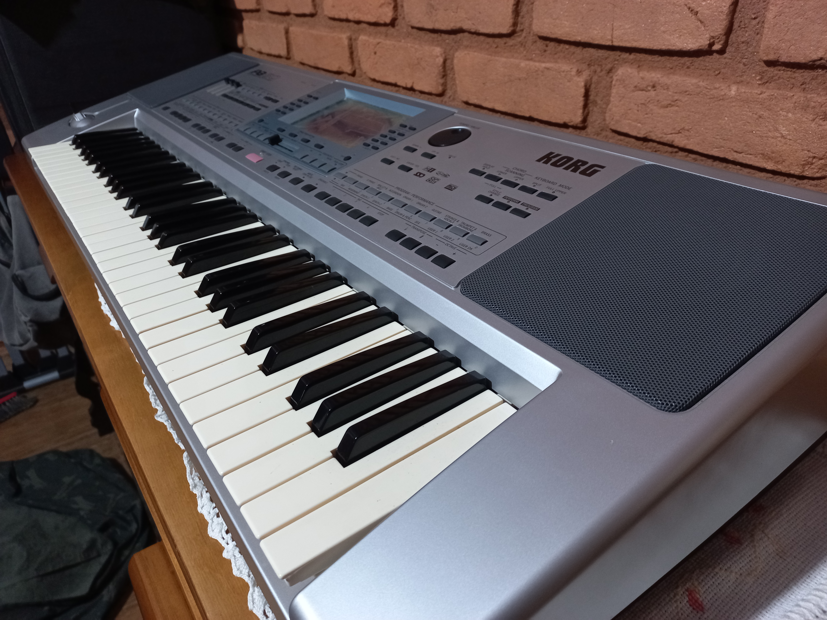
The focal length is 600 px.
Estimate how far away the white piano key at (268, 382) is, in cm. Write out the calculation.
Endpoints: (183, 414), (400, 326)
True size ≈ 14.8 cm
Apparent size = sqrt((400 - 183)^2 + (414 - 326)^2) = 234 px
Depth = focal length * true size / apparent size = 600 * 14.8 / 234 = 37.9 cm
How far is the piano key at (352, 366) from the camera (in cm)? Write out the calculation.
Endpoints: (290, 398), (426, 335)
True size ≈ 9.1 cm
Apparent size = sqrt((426 - 290)^2 + (398 - 335)^2) = 150 px
Depth = focal length * true size / apparent size = 600 * 9.1 / 150 = 36.4 cm
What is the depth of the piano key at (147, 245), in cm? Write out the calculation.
Endpoints: (92, 258), (259, 221)
True size ≈ 16.0 cm
Apparent size = sqrt((259 - 92)^2 + (258 - 221)^2) = 171 px
Depth = focal length * true size / apparent size = 600 * 16.0 / 171 = 56.1 cm
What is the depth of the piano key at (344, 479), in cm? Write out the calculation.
Endpoints: (248, 524), (491, 391)
True size ≈ 14.3 cm
Apparent size = sqrt((491 - 248)^2 + (524 - 391)^2) = 277 px
Depth = focal length * true size / apparent size = 600 * 14.3 / 277 = 31.0 cm
